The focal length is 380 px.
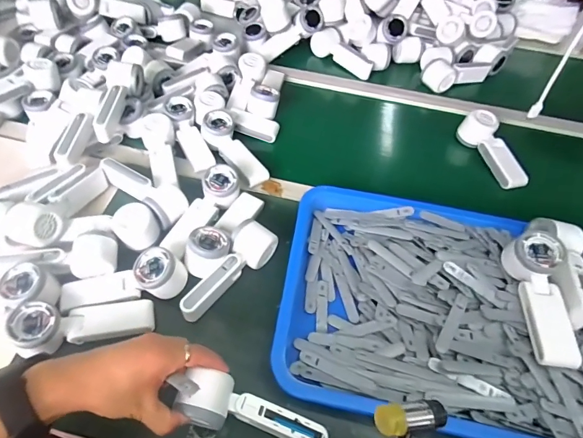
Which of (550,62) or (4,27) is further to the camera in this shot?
(550,62)

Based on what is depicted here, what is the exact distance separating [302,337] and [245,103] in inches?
19.27

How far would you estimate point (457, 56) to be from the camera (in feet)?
3.21

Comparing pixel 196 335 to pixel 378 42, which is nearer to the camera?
pixel 196 335

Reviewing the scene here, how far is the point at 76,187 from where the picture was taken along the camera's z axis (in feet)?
1.85

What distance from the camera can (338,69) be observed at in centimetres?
95.6

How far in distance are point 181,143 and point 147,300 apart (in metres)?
0.32

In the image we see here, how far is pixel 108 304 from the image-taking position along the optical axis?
481mm

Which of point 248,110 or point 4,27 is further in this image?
point 4,27

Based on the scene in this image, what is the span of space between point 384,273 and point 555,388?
22.8 cm

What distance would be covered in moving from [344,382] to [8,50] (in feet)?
2.93

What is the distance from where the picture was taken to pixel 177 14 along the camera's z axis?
3.015ft

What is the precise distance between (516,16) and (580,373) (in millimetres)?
997

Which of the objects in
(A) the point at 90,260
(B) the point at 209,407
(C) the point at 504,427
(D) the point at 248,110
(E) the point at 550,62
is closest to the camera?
(B) the point at 209,407

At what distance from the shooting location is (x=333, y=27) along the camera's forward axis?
0.95 metres

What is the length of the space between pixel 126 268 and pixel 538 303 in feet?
1.79

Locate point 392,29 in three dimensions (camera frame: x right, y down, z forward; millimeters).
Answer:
(232, -442, 920)

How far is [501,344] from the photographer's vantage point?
0.51 meters

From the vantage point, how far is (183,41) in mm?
860

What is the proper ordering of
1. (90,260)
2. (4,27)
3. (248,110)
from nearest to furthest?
(90,260)
(248,110)
(4,27)

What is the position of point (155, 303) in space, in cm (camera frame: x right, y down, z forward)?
(-18.6, 11.5, 50.7)

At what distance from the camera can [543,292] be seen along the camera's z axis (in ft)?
1.72

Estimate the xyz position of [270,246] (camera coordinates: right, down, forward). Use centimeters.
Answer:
(-3.2, 4.0, 55.1)
